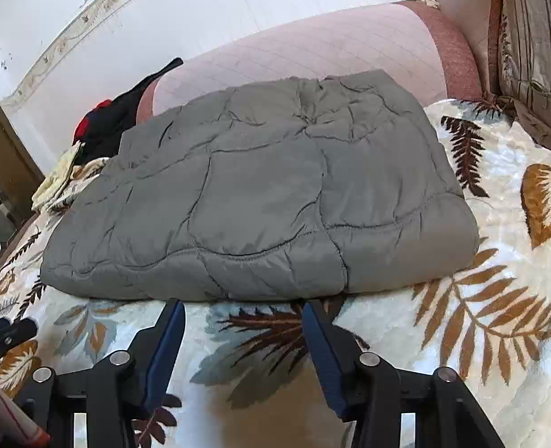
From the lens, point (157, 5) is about 0.591 meters away.
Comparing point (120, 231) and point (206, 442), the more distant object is point (120, 231).
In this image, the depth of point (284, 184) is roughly 0.232 meters.
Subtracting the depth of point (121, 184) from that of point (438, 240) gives -0.137 meters.
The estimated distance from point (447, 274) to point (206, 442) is 0.231 meters.
